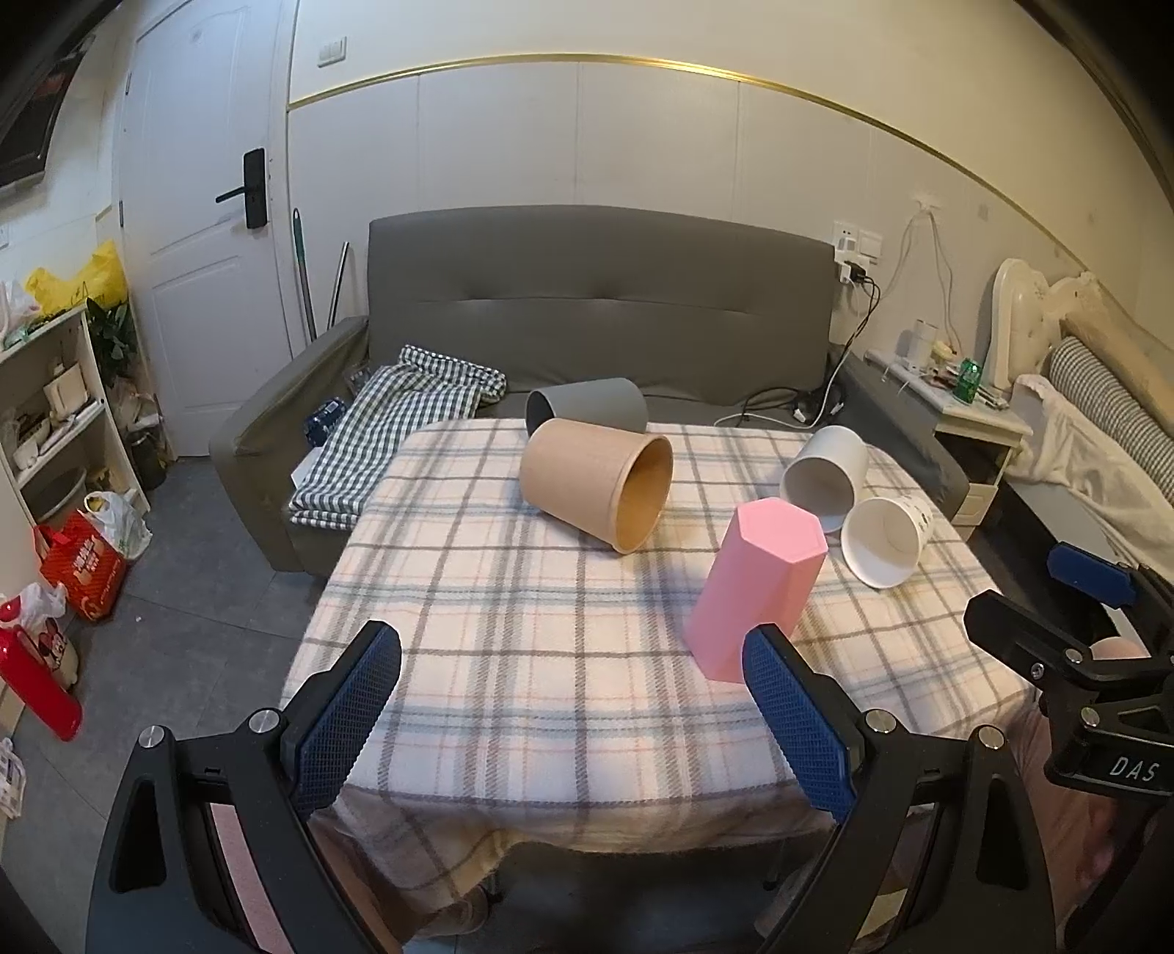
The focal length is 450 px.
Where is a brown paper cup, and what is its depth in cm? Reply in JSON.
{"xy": [596, 478], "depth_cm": 29.0}
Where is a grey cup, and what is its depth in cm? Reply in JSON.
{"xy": [609, 402], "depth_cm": 40.4}
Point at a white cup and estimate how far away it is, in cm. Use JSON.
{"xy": [886, 531], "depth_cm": 29.9}
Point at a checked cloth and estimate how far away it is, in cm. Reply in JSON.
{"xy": [422, 389], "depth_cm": 91.7}
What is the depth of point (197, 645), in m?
0.752
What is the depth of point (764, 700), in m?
0.094
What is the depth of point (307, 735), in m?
0.064
